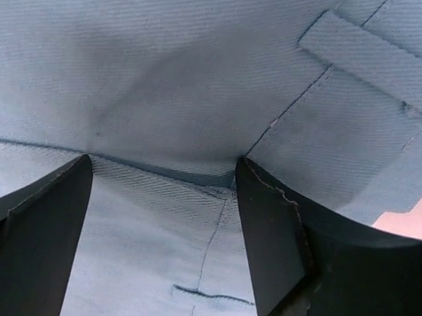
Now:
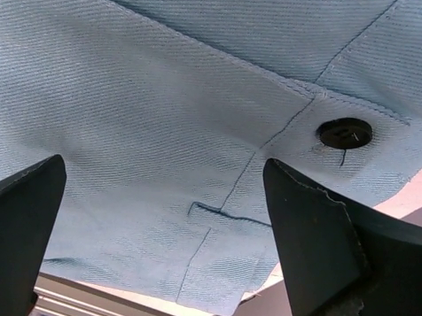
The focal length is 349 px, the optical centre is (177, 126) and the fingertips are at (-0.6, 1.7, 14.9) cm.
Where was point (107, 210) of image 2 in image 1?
[103, 295]
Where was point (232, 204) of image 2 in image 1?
[205, 286]
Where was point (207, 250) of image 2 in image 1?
out of view
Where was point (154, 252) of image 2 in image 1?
out of view
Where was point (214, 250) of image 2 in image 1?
out of view
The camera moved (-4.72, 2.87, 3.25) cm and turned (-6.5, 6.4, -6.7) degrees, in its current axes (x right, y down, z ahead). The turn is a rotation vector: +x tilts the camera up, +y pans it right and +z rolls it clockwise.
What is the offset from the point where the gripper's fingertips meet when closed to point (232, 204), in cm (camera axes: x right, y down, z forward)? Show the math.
In image 1: (205, 286)
Lens distortion: small
Corrected for the turn = (205, 286) rotated by (6.5, -6.4, 6.7) degrees = (150, 240)
Shift in x = 150 - 232 = -82 px
Pixels from centre = 150 - 177 = -27 px
Depth = (focal length * move right - pixels from centre * move ahead) / shift = (349 * (-4.72) - (-27) * 3.25) / (-82) = (-1647.28 - (-87.75)) / (-82) = -1559.53 / (-82) = 19.0 cm
Right of the camera = (x - centre x) * depth / focal length = (232 - 177) * 19.0 / 349 = 3.0 cm
Down from the camera = (y - centre y) * depth / focal length = (204 - 126) * 19.0 / 349 = 4.2 cm
Offset = (right, down, depth) - fingertips = (3.0, 4.2, 19.0) - (-0.6, 1.7, 14.9) = (3.6, 2.5, 4.1) cm
Between the fingers? no
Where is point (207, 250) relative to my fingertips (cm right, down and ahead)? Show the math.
In image 1: out of view, so can't triangulate
Depth by eye ≈ 21.9 cm
Right of the camera = (x - centre x) * depth / focal length = (207 - 177) * 21.9 / 349 = 1.9 cm
Down from the camera = (y - centre y) * depth / focal length = (250 - 126) * 21.9 / 349 = 7.8 cm
Offset = (right, down, depth) - fingertips = (1.9, 7.8, 21.9) - (-0.6, 1.7, 14.9) = (2.5, 6.1, 7.0) cm
Between the fingers? no
